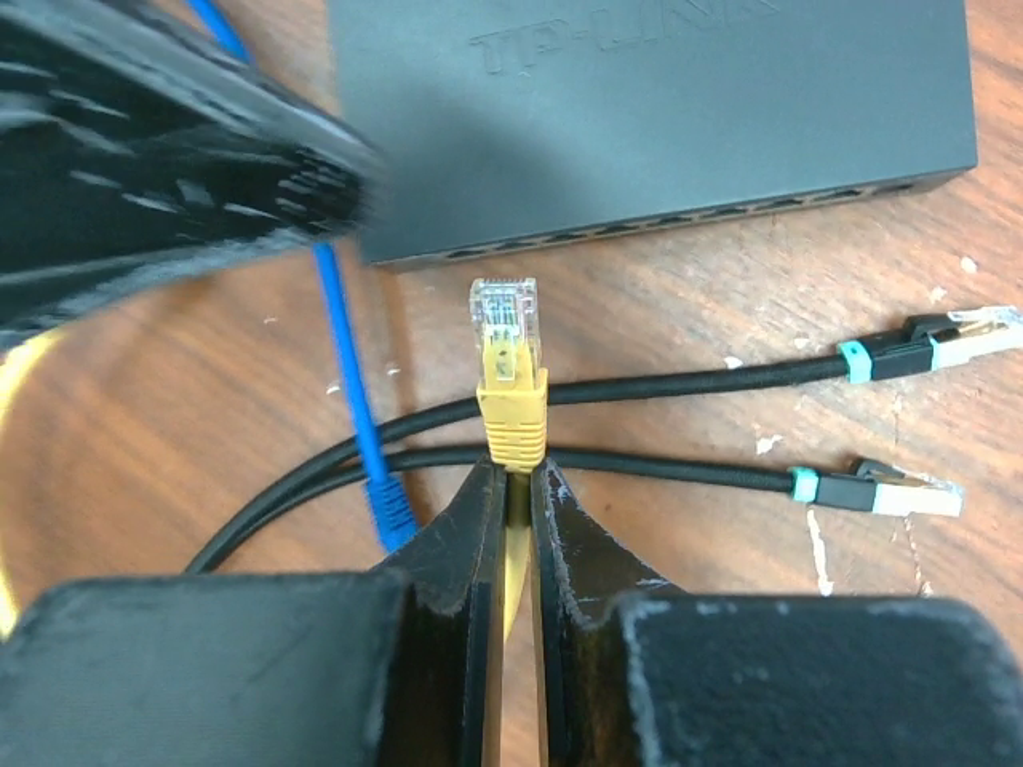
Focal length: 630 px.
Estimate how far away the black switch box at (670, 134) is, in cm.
15.8
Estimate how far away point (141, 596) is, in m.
0.034
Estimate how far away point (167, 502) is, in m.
0.224
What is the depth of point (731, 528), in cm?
18.8
